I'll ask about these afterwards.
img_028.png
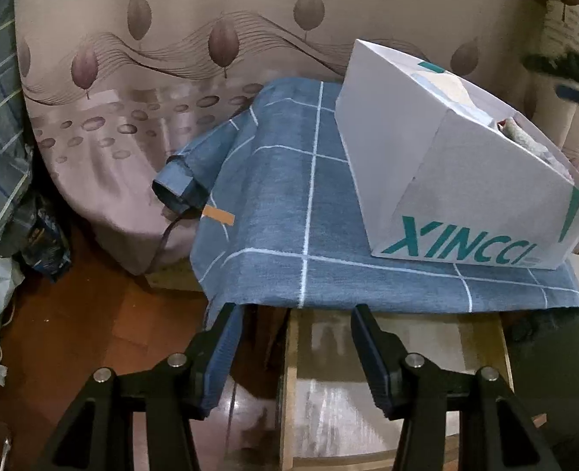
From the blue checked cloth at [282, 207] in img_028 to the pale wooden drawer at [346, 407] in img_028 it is 0.286 metres.
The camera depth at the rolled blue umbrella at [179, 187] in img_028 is 0.409 metres.
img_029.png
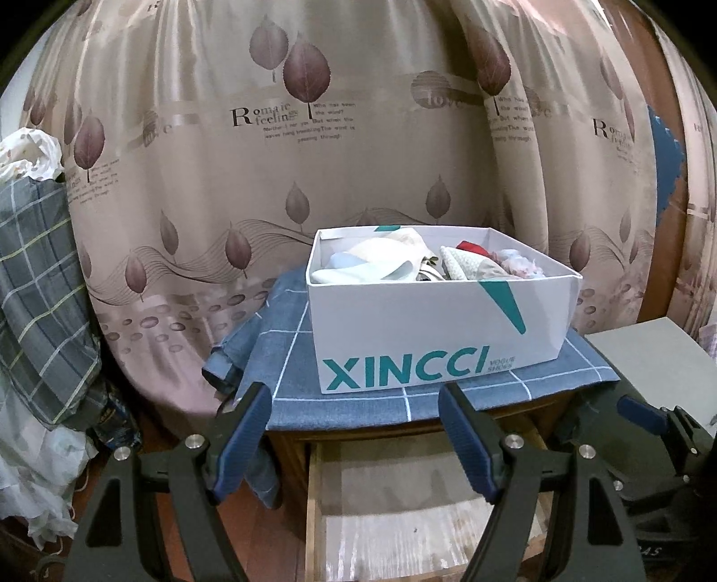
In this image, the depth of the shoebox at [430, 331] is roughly 0.231 metres.
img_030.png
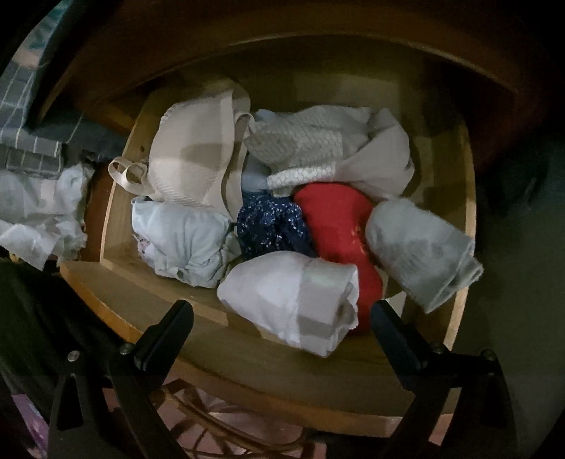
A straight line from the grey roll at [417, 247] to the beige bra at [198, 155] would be 0.193 metres long.
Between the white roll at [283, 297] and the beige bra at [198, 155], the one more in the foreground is the white roll.
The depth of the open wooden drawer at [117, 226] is 0.213 metres.
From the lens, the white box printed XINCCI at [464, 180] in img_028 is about 0.123 metres away.
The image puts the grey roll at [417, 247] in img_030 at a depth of 0.106 metres.
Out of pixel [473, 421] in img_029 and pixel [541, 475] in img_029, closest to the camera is pixel [541, 475] in img_029.
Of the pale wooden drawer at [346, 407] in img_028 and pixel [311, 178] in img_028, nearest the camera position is pixel [311, 178] in img_028.
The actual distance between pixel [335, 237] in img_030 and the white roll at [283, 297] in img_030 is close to 0.060 metres.
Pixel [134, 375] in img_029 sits 0.516 metres from the camera.
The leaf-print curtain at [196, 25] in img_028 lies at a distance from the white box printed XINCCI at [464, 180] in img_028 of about 0.424 metres.
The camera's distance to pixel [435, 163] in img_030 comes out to 0.165 metres.
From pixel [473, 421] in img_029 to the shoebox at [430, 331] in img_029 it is 0.150 metres.
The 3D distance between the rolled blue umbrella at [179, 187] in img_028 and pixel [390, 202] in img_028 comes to 0.359 metres.
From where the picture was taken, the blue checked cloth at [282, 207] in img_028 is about 0.197 metres away.
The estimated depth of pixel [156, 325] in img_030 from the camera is 0.080 metres.
